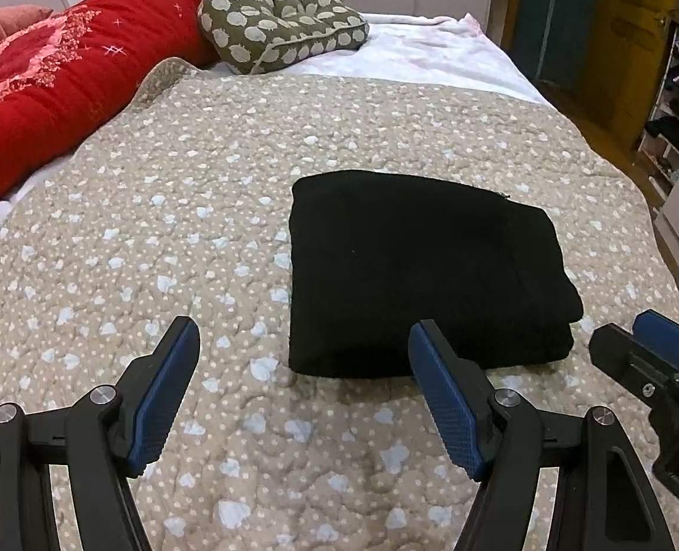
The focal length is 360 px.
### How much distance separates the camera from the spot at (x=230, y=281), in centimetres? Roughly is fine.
26 centimetres

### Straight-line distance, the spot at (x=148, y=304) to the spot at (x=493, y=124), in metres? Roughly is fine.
0.50 metres

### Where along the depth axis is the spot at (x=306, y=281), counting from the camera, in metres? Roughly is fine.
0.21 metres

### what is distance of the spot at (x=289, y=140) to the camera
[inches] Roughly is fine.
15 inches

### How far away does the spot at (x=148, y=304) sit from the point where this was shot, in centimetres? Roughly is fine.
24 centimetres

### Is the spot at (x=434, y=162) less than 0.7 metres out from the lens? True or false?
true

